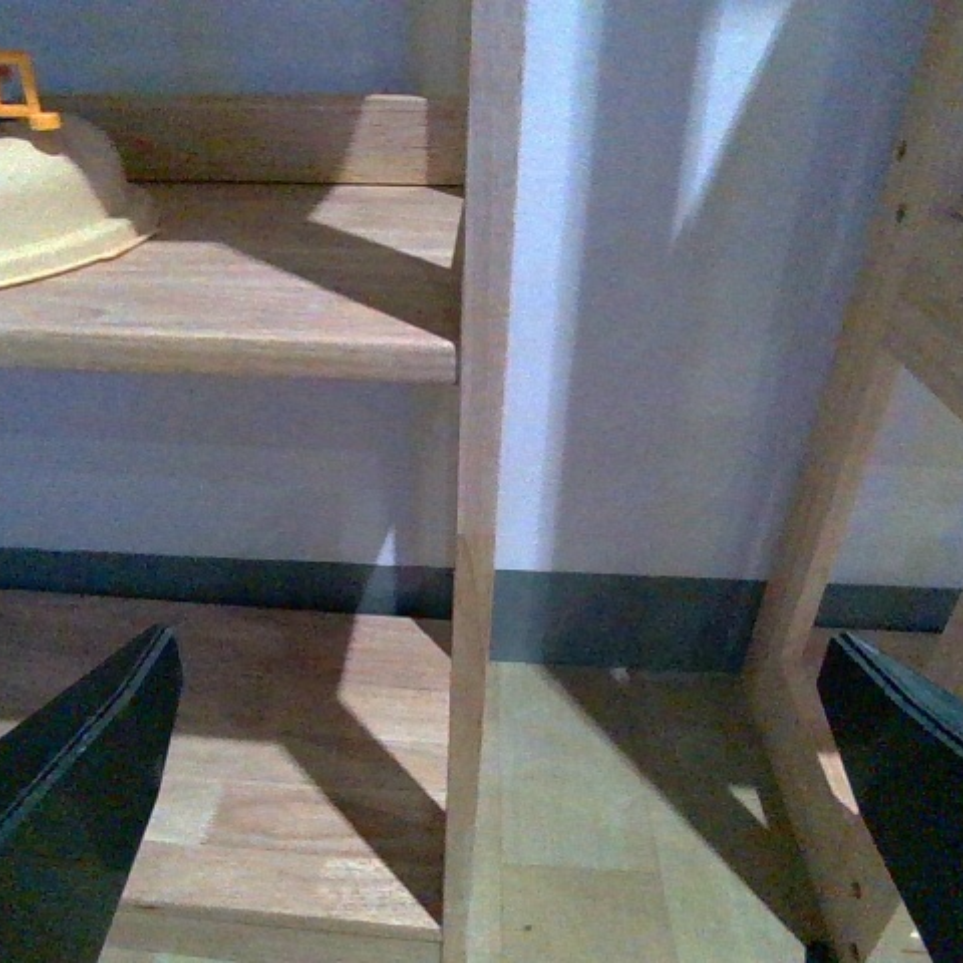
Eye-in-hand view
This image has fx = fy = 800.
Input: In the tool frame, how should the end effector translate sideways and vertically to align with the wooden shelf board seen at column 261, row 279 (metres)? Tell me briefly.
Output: Move 0.084 metres to the left and 0.030 metres down.
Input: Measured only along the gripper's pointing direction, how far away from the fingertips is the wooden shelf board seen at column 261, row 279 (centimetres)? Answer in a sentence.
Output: In the gripper's forward direction, the gap from the tips to the wooden shelf board seen at column 261, row 279 measures 29.3 centimetres.
